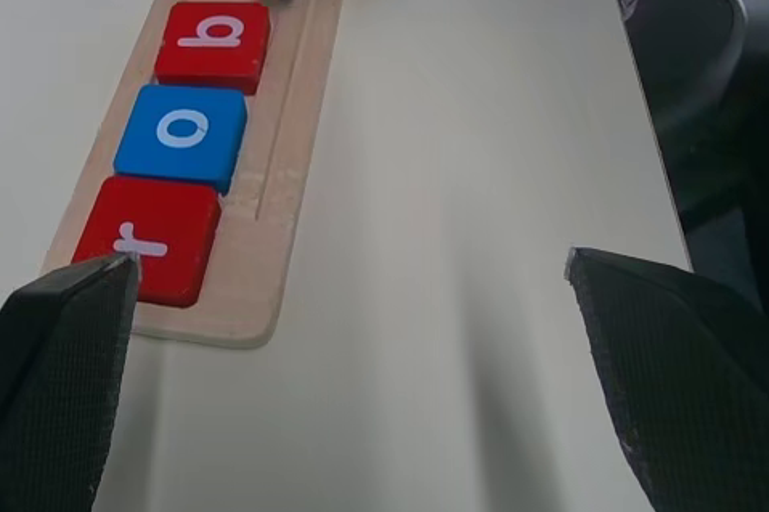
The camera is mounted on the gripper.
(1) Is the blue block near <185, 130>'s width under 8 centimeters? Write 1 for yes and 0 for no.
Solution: 1
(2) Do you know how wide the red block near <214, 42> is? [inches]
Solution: 1.2 inches
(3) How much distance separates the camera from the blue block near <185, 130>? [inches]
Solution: 6.7 inches
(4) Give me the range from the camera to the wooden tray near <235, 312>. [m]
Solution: 0.147 meters
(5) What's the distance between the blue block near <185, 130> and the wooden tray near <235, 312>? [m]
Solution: 0.053 meters
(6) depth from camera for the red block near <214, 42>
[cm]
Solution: 18.7 centimeters
